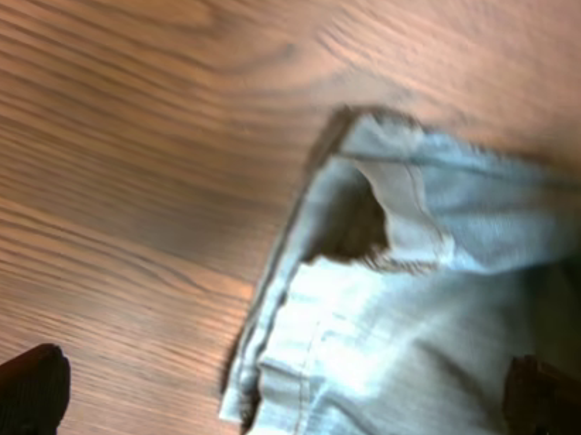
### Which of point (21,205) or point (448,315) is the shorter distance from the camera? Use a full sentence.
Comparing point (21,205) with point (448,315), the nearer to the camera is point (21,205).

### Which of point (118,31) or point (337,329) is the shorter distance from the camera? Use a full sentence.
Comparing point (118,31) with point (337,329), the nearer to the camera is point (118,31).

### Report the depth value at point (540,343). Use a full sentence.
Point (540,343) appears at a camera distance of 0.275 m.

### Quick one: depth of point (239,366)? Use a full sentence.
Seen from the camera, point (239,366) lies at a depth of 0.266 m.

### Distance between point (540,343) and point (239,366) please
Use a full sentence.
Going straight from point (540,343) to point (239,366) covers 0.180 m.

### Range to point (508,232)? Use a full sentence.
From where the picture was taken, point (508,232) is about 0.251 m away.

